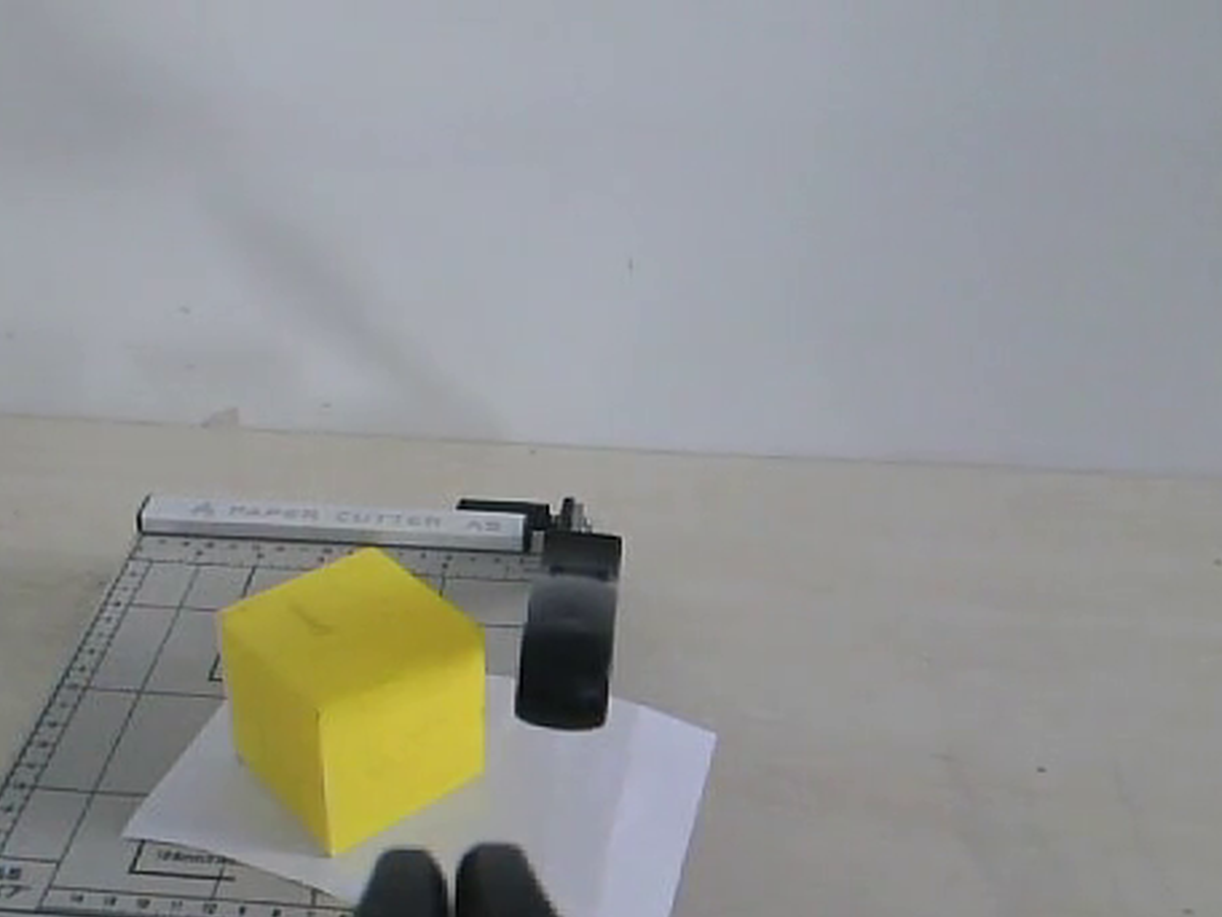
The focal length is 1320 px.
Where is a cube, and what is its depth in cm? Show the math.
Pixel: (357, 695)
Endpoints: (302, 575), (420, 810)
Apparent size = √((420 − 302)² + (810 − 575)²) = 263 px
Real size ≈ 8.5 cm
Depth = focal length × real size ÷ apparent size = 1320 × 8.5 ÷ 263 = 42.7 cm
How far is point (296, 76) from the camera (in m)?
0.605
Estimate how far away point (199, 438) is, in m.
0.710
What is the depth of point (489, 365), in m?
0.679
